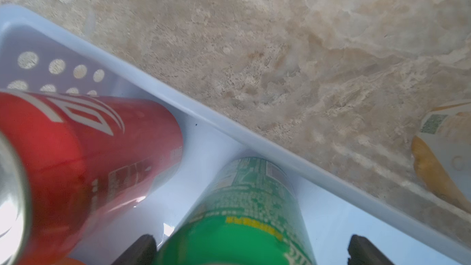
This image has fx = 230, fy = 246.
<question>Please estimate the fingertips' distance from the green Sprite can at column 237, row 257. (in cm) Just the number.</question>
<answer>3</answer>
